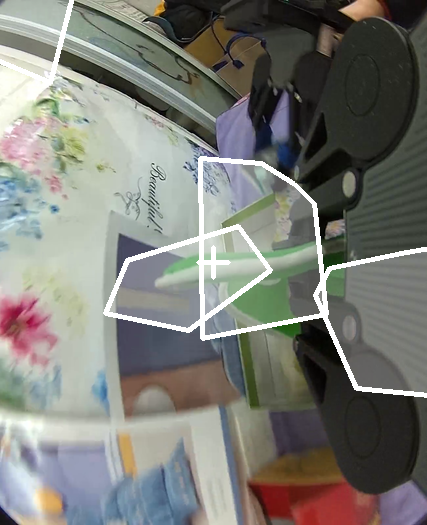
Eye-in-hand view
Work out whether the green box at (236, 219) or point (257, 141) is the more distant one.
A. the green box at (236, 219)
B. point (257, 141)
A
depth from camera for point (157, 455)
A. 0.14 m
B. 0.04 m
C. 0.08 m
A
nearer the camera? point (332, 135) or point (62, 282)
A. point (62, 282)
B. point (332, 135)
B
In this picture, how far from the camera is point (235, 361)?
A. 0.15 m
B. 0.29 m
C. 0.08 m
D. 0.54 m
B
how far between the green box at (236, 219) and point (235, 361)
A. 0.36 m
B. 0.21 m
B
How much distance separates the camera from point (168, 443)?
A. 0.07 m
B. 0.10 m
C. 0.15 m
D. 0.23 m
C
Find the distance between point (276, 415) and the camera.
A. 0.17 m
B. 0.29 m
B
